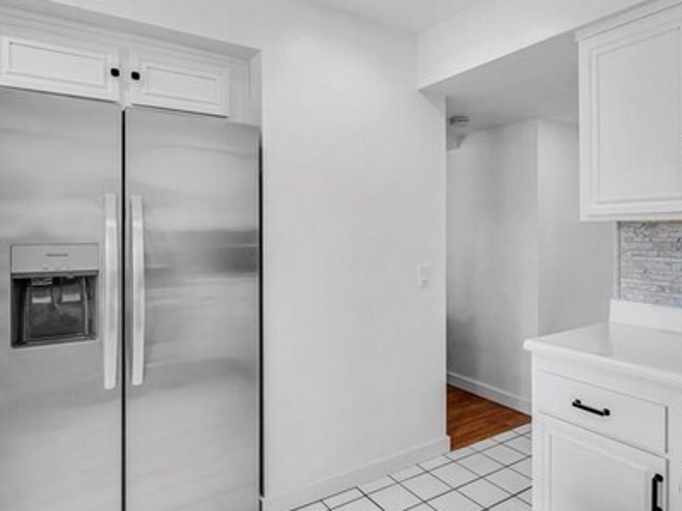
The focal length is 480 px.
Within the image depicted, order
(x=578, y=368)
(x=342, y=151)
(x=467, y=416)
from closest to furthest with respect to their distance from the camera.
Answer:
(x=578, y=368), (x=342, y=151), (x=467, y=416)

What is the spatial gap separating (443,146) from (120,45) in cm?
181

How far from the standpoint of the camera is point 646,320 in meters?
2.07

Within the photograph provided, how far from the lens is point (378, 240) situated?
8.79 feet

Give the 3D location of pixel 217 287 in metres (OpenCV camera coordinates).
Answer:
(-0.52, 0.13, 2.09)

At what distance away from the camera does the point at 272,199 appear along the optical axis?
2.33 meters

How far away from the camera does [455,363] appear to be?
432 centimetres

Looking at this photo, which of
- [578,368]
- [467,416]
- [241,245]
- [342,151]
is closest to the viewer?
[578,368]

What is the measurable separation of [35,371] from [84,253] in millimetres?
432

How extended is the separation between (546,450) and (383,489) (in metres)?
1.06

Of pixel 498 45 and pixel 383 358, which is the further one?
pixel 383 358

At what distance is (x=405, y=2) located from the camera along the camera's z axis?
7.75 ft

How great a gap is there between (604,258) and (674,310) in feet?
6.13

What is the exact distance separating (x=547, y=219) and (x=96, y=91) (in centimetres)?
302

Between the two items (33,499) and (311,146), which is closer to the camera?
(33,499)

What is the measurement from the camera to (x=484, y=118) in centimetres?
347

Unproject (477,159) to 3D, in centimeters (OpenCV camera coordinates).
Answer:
(118, -83, 400)

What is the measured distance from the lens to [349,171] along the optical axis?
2.56 metres

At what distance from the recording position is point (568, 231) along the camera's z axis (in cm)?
367

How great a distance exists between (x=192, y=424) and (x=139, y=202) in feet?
3.05

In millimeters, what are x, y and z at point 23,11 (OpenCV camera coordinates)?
(-1244, -966, 1893)

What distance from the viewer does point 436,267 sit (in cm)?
293

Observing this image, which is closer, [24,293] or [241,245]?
[24,293]
